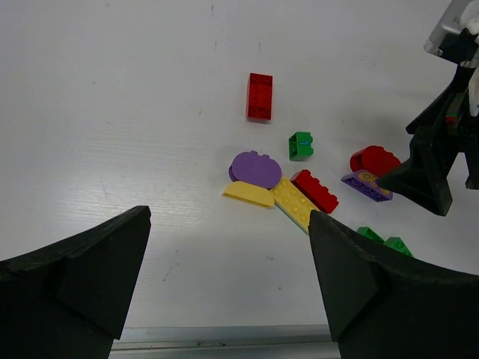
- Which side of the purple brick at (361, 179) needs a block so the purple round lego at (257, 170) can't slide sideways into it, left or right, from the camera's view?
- Left
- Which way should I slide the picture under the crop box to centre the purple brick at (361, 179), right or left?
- Left
